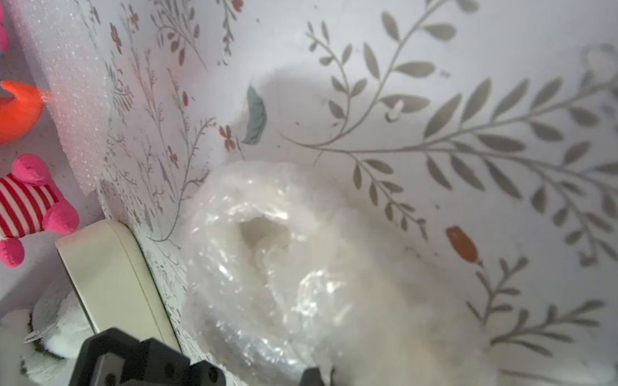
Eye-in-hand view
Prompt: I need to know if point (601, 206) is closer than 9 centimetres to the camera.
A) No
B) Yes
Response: B

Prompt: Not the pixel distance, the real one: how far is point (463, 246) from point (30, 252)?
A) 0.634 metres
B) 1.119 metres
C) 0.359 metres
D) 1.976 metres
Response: A

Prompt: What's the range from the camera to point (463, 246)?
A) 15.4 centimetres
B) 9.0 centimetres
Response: B

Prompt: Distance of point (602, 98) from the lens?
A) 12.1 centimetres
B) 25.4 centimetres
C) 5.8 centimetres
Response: C

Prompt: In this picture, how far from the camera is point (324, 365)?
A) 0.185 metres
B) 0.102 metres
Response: B

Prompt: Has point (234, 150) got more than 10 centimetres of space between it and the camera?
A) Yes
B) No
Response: A

